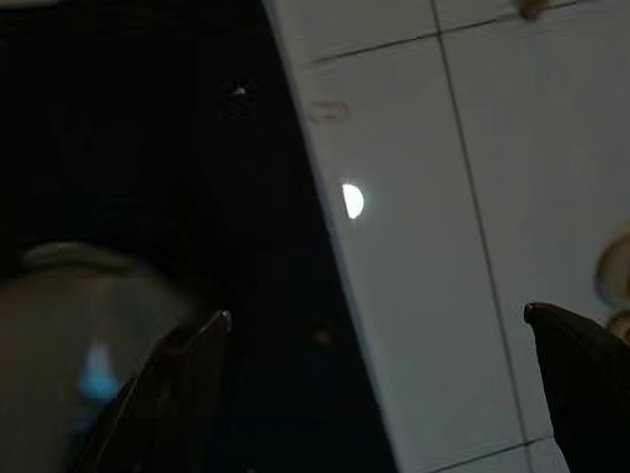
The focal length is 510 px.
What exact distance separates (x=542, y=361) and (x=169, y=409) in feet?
0.24

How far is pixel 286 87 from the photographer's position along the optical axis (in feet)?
2.23

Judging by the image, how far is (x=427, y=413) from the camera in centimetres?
67.3

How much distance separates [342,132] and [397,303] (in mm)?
241

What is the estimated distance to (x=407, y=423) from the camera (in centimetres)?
67.0

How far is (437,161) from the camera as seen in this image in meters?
0.69

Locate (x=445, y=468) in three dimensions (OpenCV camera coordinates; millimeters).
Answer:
(179, 318, 673)

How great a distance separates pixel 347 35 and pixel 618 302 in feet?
1.71

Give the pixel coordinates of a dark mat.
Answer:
(126, 170)

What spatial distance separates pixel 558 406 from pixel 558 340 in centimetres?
1.3

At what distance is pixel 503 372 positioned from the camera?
2.233 feet

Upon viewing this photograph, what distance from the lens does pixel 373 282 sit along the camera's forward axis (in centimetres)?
67.1

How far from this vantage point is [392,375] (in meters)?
0.67

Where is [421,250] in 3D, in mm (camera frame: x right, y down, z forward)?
(144, 19, 677)

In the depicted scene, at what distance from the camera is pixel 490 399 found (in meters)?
0.68
